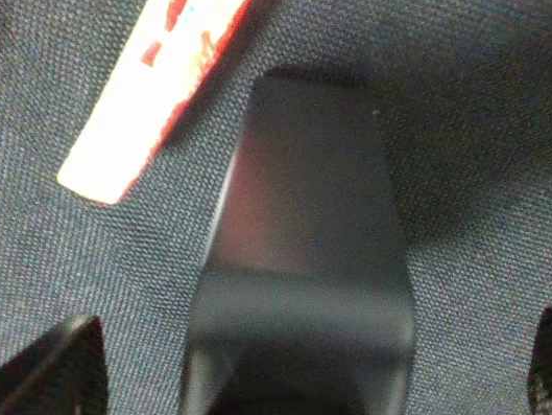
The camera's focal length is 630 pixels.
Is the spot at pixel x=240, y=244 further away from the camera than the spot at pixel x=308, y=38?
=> No.
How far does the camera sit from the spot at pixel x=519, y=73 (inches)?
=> Roughly 6.7 inches.
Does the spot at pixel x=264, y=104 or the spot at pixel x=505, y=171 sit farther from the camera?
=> The spot at pixel x=505, y=171.
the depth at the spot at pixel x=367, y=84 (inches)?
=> Roughly 6.9 inches.
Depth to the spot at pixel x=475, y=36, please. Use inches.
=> Roughly 6.5 inches.
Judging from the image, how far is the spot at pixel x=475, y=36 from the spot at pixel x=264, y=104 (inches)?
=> Roughly 2.4 inches.
